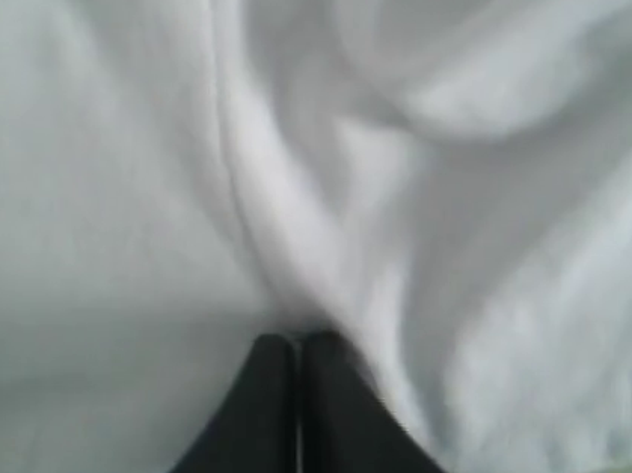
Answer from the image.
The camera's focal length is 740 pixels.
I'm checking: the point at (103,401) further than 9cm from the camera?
yes

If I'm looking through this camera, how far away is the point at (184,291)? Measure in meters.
0.121m

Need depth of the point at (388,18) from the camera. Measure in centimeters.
11.4cm

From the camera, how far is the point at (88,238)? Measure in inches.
4.6in

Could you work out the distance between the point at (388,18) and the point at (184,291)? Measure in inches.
2.1in

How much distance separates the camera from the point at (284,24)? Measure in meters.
0.115m

